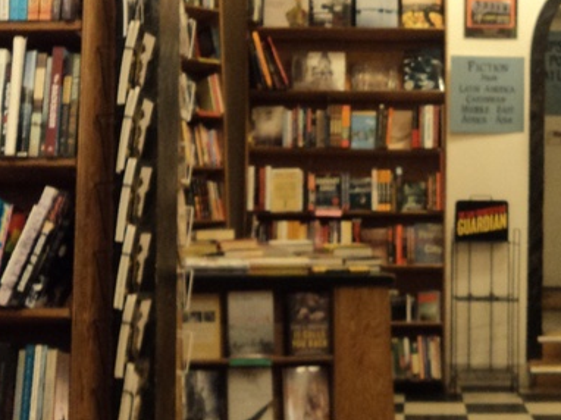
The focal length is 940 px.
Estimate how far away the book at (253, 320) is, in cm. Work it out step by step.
Edges: (250, 291), (250, 358)
Real span: about 27.6 cm
Span in pixels = 358 - 291 = 67 px
Distance from the camera = focal length * real span / span in pixels = 940 * 27.6 / 67 = 387.2 cm
